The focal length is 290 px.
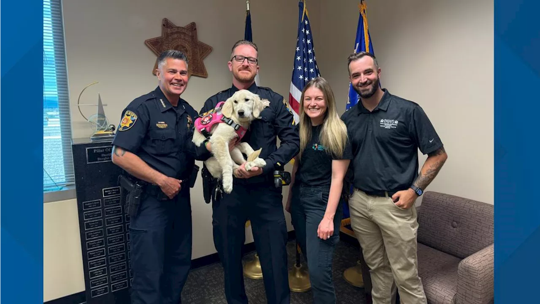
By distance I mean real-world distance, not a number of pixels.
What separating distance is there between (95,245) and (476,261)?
277cm

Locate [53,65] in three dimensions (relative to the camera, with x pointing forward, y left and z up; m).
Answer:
(2.51, 1.90, 0.76)

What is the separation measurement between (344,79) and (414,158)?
197 cm

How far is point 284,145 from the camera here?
6.54 ft

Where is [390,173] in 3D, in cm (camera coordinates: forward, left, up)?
(194, -82, -14)

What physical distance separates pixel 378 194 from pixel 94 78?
262 centimetres

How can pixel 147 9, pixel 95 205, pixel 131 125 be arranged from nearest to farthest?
pixel 131 125 → pixel 95 205 → pixel 147 9

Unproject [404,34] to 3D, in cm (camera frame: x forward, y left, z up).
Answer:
(297, -140, 122)

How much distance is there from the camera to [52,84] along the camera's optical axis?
251cm

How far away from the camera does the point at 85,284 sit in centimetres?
231

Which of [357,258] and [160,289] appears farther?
[357,258]

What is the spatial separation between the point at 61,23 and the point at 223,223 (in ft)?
7.41

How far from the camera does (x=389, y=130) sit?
196cm

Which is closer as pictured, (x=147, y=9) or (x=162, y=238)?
(x=162, y=238)

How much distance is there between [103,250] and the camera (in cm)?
235

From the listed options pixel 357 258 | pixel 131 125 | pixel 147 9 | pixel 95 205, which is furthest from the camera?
pixel 357 258

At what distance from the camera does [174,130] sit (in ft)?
6.76

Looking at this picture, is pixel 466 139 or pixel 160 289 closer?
pixel 160 289

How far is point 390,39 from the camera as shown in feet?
10.2

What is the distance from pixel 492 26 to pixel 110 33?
329cm

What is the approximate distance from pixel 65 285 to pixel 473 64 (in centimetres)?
406

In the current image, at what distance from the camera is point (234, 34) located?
327cm

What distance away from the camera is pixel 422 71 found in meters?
2.86
